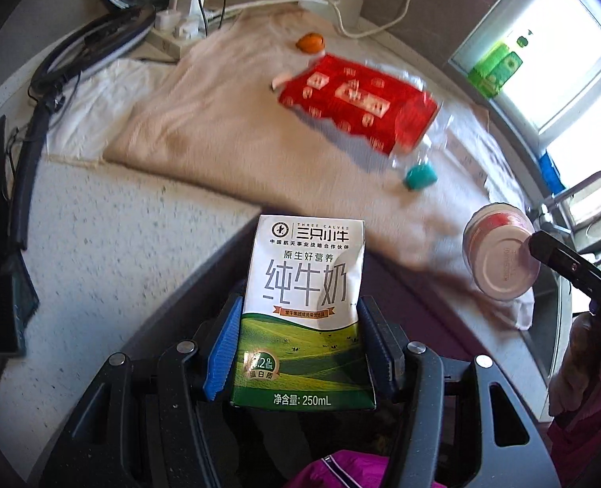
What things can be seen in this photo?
There is a milk carton, a red packet, a beige cloth, a pale counter, a pinkish round container, a green bottle, cables and black gripper parts.
i need the depth for the speckled counter at (100, 242)
I need it in metres. Round it. Use a full sentence.
The z-distance from the camera to the speckled counter at (100, 242) is 0.15 m.
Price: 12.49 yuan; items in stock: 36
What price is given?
12.49 yuan
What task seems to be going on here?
A gripper is holding a carton and moving it near a counter.
what is distance of the red snack wrapper at (358, 101) to the camera
I need it in metres. Round it. Use a full sentence.
Measured from the camera, the red snack wrapper at (358, 101) is 0.20 m away.
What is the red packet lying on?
The beige cloth
